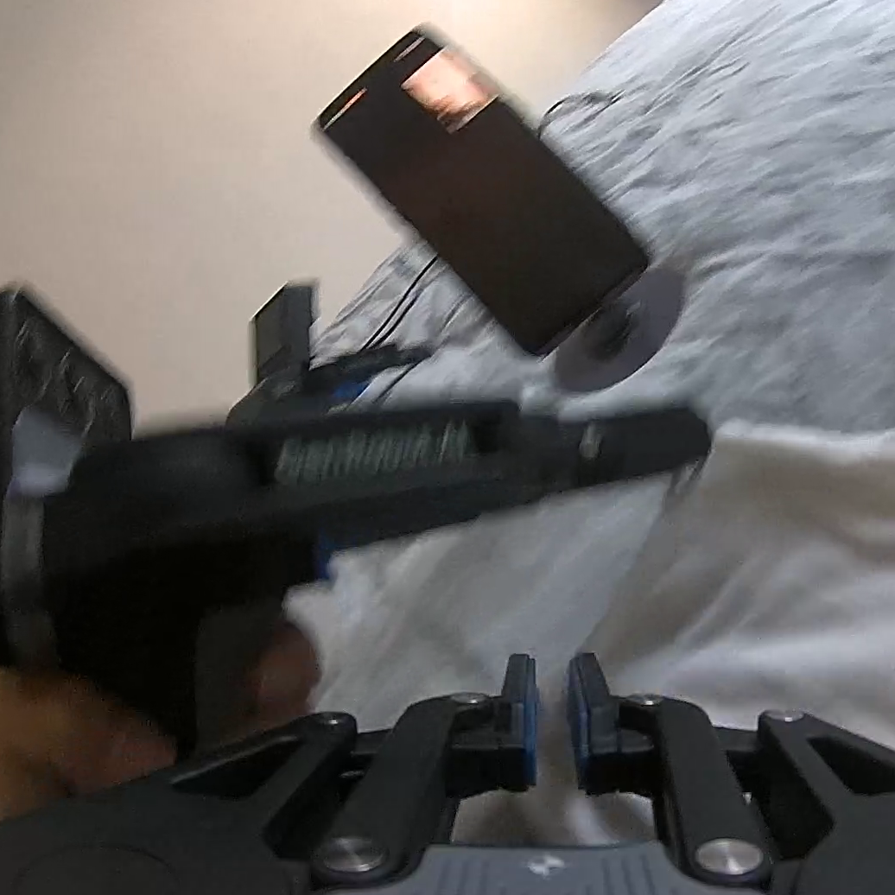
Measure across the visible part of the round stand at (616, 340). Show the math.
Actual size ≈ 8.2 cm
Edge pixels: (562, 388), (683, 283)
Apparent size = √((683 - 562)² + (388 - 283)²) = 160 px
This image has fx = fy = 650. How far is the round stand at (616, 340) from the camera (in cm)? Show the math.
Depth = focal length · actual size / apparent size = 650 · 8.2 / 160 = 33.3 cm
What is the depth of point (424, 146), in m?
0.26
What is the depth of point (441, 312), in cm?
57.6
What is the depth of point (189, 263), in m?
1.30
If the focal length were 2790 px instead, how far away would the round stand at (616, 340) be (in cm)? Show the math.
Depth = focal length · actual size / apparent size = 2790 · 8.2 / 160 = 143.0 cm
